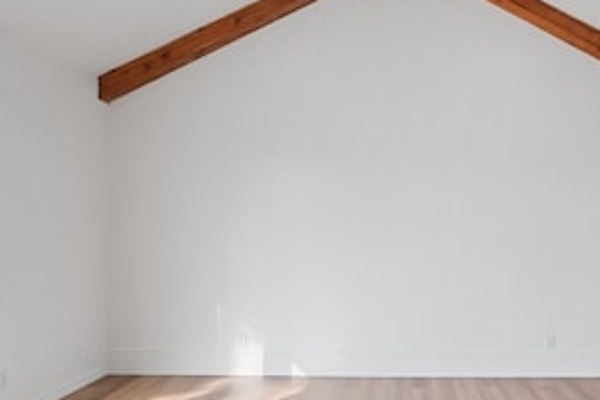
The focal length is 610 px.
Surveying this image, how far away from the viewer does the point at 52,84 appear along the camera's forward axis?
5024 mm

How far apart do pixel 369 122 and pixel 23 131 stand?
2.57 m

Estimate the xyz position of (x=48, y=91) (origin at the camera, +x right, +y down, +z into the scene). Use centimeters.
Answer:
(-174, -76, 496)

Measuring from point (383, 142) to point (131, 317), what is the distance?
2.68 m

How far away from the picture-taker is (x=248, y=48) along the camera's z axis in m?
5.61

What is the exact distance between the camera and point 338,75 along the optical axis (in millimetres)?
5464

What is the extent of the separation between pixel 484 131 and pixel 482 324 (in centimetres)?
168

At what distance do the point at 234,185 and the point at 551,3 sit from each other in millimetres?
3068

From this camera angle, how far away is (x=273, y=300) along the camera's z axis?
540 cm

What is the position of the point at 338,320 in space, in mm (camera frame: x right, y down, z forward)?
(372, 1054, 5269)

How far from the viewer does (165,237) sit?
565cm

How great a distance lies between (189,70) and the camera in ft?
18.7

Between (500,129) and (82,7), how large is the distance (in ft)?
10.7

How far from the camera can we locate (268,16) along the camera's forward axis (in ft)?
17.7

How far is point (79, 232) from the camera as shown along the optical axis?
5.31 meters

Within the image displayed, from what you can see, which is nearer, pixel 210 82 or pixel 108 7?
pixel 108 7

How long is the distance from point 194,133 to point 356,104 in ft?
4.69

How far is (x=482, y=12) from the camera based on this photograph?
525 cm

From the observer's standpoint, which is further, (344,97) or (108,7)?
(344,97)

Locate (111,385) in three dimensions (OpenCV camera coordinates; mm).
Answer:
(-1459, 1522, 5232)
